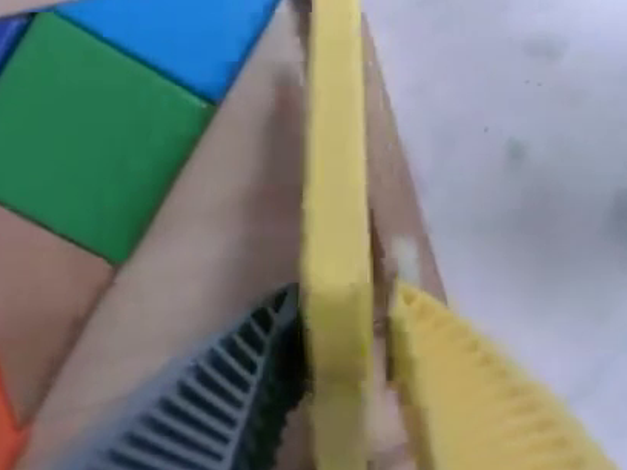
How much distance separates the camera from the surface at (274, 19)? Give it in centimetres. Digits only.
14.5

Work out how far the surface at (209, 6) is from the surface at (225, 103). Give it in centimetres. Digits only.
2.0

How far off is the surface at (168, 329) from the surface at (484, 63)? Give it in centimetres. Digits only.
9.1

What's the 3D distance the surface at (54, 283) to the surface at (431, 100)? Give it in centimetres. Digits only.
8.8

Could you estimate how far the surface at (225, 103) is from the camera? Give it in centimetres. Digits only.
14.4

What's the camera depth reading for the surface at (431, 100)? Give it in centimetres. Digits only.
15.4

